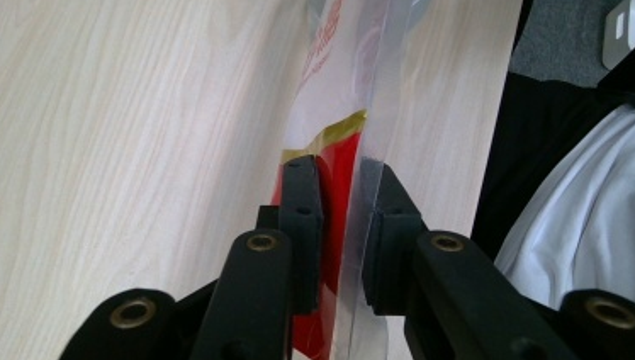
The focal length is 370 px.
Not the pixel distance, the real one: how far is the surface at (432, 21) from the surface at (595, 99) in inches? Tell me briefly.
Roughly 8.6 in.
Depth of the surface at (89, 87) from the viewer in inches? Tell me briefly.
Roughly 12.4 in.
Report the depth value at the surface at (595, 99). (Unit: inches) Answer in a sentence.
The camera is 16.0 in from the surface at (595, 99).
